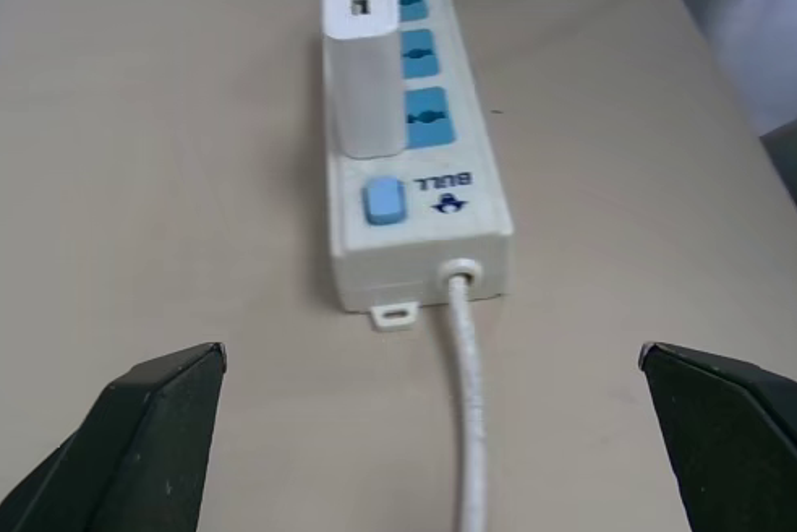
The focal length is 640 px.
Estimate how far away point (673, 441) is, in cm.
9.3
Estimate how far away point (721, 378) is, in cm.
8.0
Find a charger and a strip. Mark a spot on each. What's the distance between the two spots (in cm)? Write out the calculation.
Charger: pixel (365, 67), depth ≈ 19.4 cm
Strip: pixel (421, 219), depth ≈ 20.3 cm
Offset across the image ≈ 4.9 cm
Depth offset = 20.3 − 19.4 = 0.9 cm
Straight-line distance = √(offset across the image² + depth offset²) = √(4.9² + 0.9²) = 5.0 cm
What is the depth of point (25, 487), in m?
0.06
